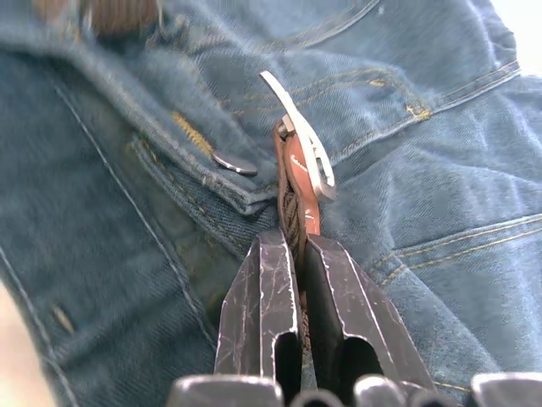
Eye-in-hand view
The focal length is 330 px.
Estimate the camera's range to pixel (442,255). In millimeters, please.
~131 mm

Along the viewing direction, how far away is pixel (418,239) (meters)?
~0.130 m

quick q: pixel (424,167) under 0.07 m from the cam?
no

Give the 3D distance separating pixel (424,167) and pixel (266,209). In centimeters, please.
~8.3 cm

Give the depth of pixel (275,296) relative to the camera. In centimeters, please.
~6.5 cm

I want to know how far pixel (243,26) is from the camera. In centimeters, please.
~16.7 cm

